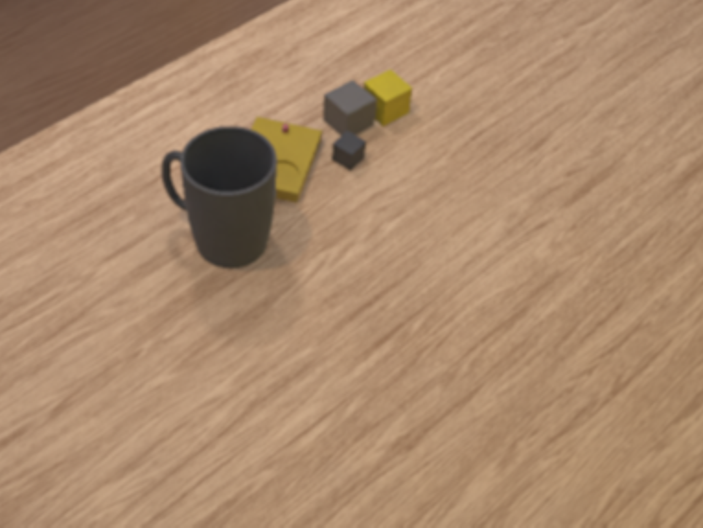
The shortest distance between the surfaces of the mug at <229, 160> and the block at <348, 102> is 15 cm.
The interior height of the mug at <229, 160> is 11 cm.
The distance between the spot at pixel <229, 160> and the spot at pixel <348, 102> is 18 cm.
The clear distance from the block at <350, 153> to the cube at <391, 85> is 5 cm.
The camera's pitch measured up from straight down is 39°.
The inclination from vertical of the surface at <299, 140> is 89°.
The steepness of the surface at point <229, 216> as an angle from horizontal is 89°.
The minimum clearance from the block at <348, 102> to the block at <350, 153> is 1 cm.
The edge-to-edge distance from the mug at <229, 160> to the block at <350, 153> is 11 cm.
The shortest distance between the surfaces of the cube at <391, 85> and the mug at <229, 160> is 19 cm.
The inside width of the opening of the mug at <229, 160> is 8 cm.
